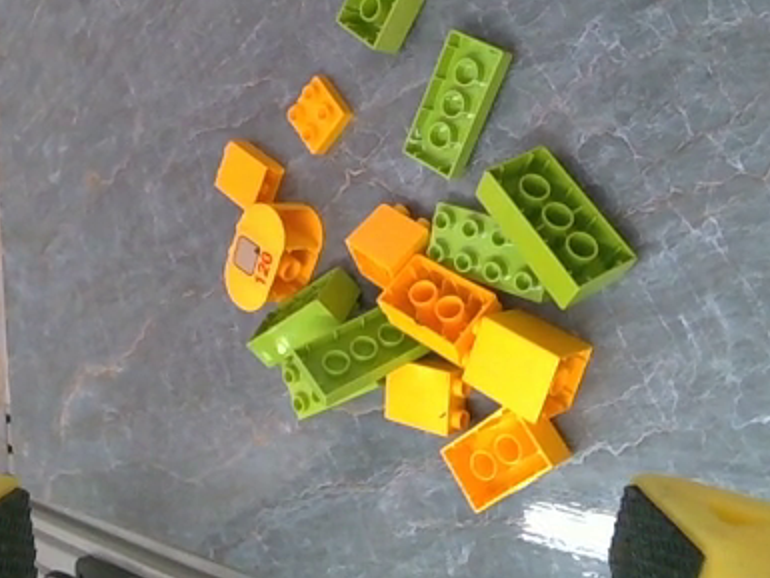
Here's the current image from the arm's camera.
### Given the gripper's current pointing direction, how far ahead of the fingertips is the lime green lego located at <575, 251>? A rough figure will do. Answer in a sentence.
The axial distance from the jaws to the lime green lego located at <575, 251> is 21 centimeters.

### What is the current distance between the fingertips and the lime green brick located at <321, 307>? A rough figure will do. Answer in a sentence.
The lime green brick located at <321, 307> sits 31 centimeters from the gripper's fingertips.

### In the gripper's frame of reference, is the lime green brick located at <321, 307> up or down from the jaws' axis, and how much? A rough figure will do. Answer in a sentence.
For the arm to point straight at the lime green brick located at <321, 307>, its up/down shift in gripper coordinates is 14 centimeters down.

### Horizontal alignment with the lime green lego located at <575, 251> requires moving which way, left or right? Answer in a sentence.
For alignment with the lime green lego located at <575, 251>, the direction of travel is right.

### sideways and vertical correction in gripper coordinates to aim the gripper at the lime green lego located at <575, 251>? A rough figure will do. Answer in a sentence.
Aligning the claw with the lime green lego located at <575, 251> in the end effector's frame takes 11 centimeters right and 8 centimeters down.

